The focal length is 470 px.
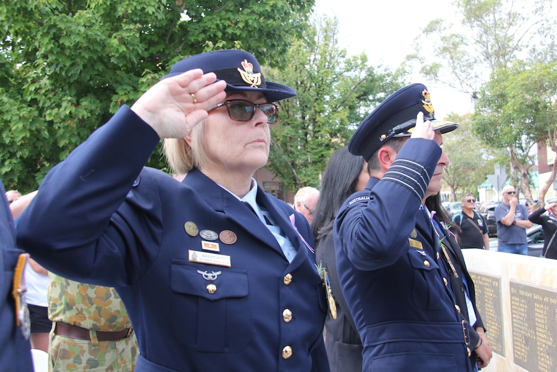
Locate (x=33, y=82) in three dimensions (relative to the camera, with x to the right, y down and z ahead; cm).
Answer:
(-365, -154, 696)

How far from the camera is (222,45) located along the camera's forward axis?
730 cm

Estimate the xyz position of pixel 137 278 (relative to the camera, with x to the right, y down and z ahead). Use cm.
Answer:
(-40, 26, 134)

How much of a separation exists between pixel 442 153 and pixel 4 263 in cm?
176

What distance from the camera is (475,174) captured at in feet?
163

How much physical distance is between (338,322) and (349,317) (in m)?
0.24

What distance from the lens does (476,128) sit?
24191 mm

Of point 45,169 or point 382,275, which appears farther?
point 45,169

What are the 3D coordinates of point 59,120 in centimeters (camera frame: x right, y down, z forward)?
(-309, -92, 658)

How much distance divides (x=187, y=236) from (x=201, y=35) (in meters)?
6.80

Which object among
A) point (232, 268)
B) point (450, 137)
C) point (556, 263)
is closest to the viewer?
point (232, 268)

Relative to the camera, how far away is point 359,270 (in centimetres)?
207

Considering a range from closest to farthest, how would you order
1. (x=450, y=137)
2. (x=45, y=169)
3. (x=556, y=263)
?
1. (x=556, y=263)
2. (x=45, y=169)
3. (x=450, y=137)

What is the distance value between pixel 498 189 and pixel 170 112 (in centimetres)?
1881

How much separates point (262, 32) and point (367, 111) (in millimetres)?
15757

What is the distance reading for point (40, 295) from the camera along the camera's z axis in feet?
13.9

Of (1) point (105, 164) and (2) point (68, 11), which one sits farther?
(2) point (68, 11)

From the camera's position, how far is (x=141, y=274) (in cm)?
135

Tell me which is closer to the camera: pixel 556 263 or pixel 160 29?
pixel 556 263

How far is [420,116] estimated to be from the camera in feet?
6.69

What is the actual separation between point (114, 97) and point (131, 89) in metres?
0.29

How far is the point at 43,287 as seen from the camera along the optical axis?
13.8 feet

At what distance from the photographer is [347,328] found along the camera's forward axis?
2.83 metres
